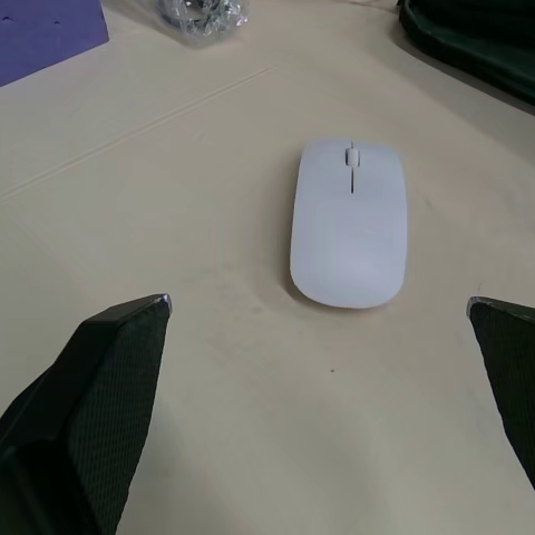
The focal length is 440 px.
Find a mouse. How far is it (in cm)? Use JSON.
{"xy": [350, 222], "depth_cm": 22.3}
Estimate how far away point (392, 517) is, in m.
0.144
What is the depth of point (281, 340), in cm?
20.0
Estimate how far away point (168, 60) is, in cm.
33.6
